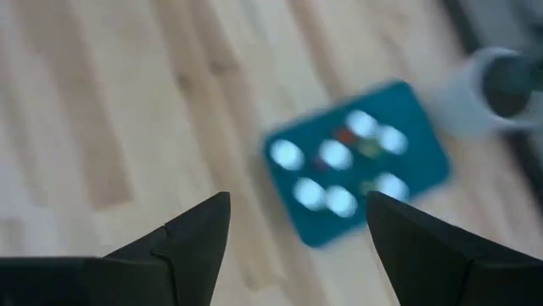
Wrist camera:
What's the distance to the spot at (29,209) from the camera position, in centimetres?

30.3 centimetres

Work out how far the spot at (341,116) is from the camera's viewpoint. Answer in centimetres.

30.2 centimetres

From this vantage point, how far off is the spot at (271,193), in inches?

13.3 inches

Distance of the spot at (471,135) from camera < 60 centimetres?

yes

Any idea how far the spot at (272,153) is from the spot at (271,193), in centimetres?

7.2 centimetres

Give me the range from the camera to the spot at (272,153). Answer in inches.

11.2 inches

